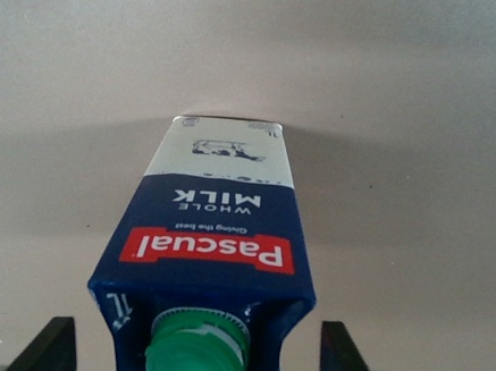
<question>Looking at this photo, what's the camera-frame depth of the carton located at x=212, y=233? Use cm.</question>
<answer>16</answer>
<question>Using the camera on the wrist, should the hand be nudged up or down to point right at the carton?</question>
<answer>up</answer>
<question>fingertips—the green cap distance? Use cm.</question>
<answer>4</answer>
